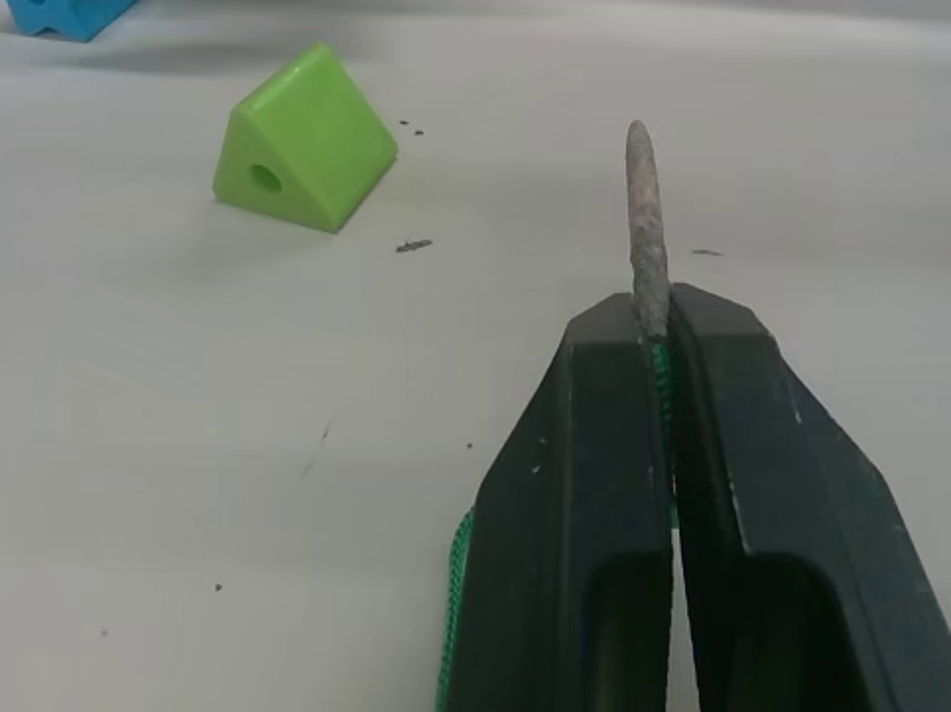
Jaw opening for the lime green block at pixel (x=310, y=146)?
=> 1.4in or so.
